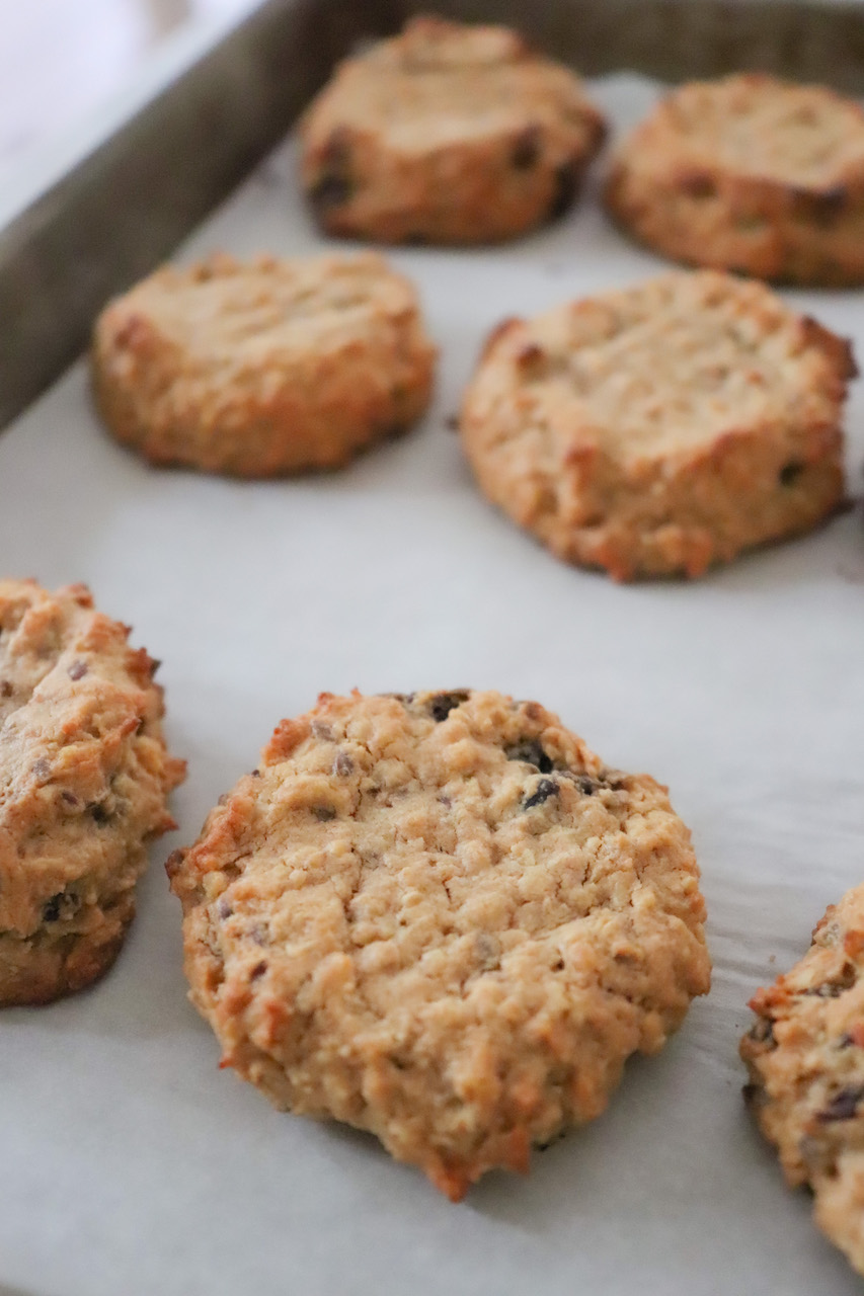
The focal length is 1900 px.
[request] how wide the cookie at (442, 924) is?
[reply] around 7.3 centimetres
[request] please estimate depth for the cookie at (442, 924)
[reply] around 25.7 centimetres
